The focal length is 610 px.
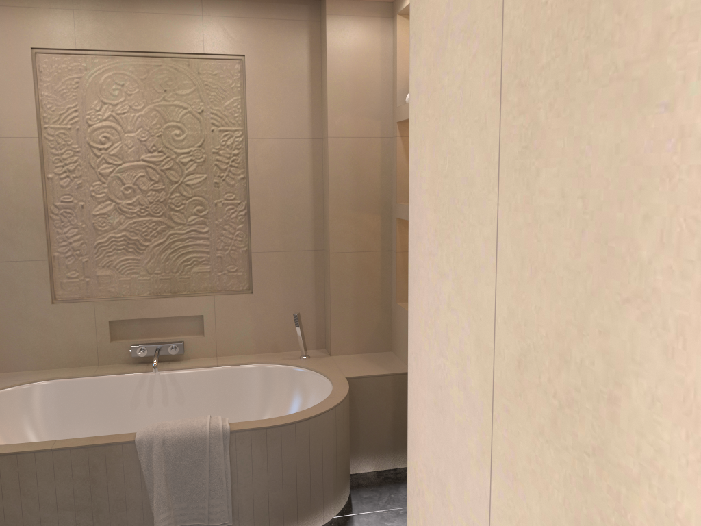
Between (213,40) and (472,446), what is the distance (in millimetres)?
3186

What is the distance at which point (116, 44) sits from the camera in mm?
3158

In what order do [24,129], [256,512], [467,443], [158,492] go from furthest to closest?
[24,129], [256,512], [158,492], [467,443]

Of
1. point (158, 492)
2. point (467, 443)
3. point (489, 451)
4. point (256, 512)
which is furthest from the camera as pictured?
point (256, 512)

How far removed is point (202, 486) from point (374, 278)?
1.51 metres

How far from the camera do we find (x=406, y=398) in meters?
3.23

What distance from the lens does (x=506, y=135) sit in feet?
1.39

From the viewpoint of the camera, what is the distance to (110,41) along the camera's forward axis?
3149mm

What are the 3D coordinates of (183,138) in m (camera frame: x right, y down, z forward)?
(-0.91, -0.68, 3.32)

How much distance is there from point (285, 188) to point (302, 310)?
72 centimetres

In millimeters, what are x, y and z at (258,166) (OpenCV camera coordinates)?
(-517, -540, 3409)

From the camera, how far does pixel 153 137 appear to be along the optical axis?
329 cm

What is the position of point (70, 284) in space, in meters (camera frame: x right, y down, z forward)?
(-1.52, 0.12, 3.29)

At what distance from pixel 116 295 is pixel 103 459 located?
118 cm

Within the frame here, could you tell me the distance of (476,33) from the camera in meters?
0.46

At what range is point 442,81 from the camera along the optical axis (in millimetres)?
533

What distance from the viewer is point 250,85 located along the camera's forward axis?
3.34 meters

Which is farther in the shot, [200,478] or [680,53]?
[200,478]

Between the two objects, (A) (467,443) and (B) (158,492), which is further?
(B) (158,492)

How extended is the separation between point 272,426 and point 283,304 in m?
1.11

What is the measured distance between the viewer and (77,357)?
10.9ft

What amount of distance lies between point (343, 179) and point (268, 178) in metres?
0.43

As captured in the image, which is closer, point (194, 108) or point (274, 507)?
point (274, 507)
